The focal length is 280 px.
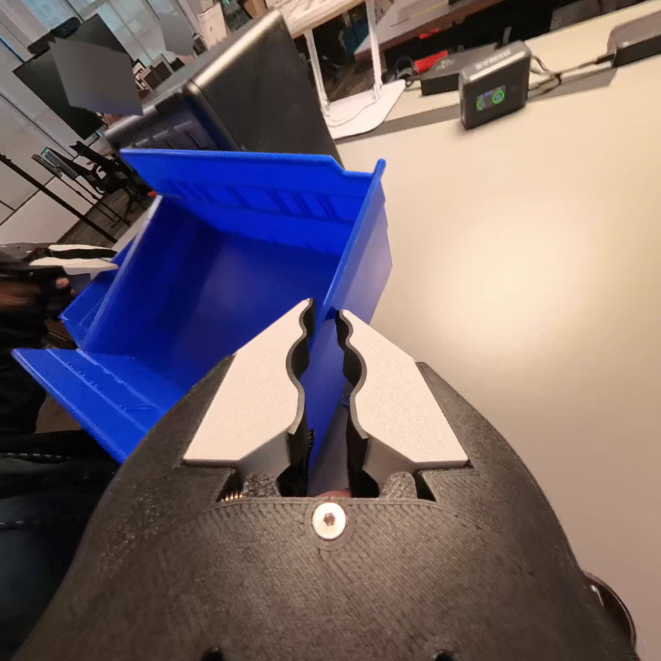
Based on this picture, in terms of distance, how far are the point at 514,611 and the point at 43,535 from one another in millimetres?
427

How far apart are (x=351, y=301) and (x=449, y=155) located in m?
0.350

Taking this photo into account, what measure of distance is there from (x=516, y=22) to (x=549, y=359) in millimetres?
1776

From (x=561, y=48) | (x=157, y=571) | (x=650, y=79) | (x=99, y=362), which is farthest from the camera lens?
(x=561, y=48)

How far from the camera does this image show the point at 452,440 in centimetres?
7.0

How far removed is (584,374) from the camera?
0.194 metres

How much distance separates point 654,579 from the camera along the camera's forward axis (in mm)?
139

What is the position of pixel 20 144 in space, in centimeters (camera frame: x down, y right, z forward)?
(-333.7, -556.0, 497.4)

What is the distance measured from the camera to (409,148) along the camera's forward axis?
0.436 metres

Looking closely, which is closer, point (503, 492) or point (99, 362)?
point (503, 492)

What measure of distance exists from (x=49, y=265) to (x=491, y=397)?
1.910ft

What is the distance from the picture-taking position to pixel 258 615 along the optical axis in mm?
40

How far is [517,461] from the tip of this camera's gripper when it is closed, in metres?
0.109

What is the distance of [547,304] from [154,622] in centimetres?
28.6

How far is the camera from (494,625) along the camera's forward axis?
0.131ft

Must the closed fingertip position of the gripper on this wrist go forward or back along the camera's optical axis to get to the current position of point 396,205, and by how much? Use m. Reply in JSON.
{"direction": "forward", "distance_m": 0.227}

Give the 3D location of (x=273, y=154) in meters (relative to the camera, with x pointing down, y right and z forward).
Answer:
(-0.114, -0.037, 0.179)

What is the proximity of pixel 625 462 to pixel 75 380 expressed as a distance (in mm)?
386

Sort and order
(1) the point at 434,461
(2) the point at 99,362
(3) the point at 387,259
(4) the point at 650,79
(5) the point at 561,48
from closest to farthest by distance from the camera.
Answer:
1. (1) the point at 434,461
2. (3) the point at 387,259
3. (2) the point at 99,362
4. (4) the point at 650,79
5. (5) the point at 561,48

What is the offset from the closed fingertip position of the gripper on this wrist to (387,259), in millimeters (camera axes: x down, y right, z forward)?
(-38, 43, 52)

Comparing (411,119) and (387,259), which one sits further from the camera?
(411,119)

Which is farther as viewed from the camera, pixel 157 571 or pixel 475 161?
pixel 475 161

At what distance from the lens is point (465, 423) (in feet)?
0.243

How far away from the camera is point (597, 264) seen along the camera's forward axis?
0.749 ft

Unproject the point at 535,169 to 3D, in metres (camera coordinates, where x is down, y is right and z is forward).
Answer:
(-0.179, 0.227, 0.308)

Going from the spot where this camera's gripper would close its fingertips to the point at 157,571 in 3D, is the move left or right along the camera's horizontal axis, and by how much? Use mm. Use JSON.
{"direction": "left", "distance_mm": 26}

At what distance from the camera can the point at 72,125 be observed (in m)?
4.344
